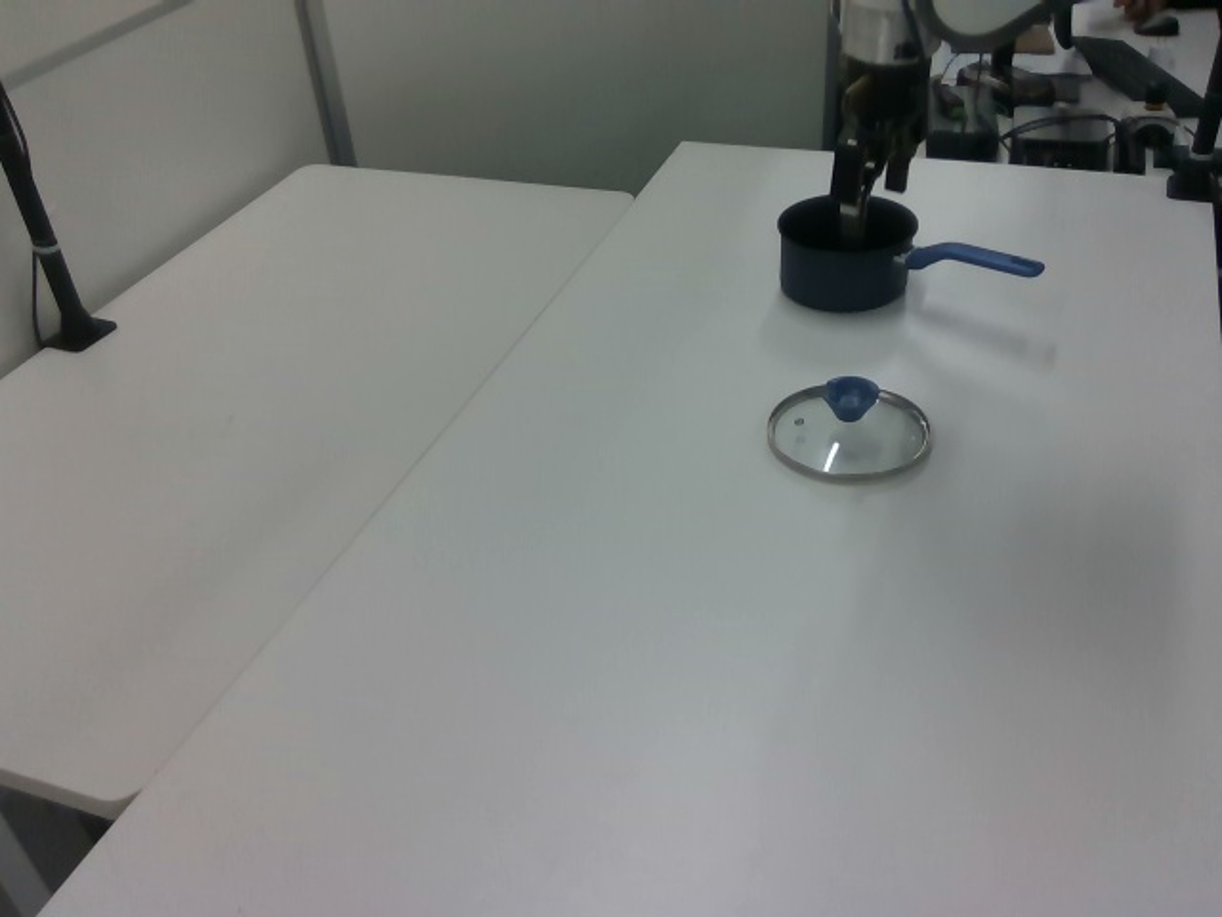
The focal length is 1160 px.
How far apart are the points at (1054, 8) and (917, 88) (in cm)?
19.1
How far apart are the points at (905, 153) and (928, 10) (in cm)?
26.5
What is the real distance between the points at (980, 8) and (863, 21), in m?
0.15
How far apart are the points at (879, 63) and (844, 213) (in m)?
0.14
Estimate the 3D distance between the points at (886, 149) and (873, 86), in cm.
6.6
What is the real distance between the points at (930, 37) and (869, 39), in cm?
5.2
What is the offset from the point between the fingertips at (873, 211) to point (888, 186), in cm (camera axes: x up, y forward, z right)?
3.0, 2.5, 2.1
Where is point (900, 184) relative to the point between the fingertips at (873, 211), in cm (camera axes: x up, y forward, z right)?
3.0, 1.5, 3.0
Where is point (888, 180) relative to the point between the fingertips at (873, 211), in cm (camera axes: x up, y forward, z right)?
3.5, 2.1, 2.0
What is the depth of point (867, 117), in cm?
105.7
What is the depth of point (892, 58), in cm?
100.7
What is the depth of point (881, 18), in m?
0.99
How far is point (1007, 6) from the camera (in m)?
0.86
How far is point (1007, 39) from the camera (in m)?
0.88
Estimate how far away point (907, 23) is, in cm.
98.5
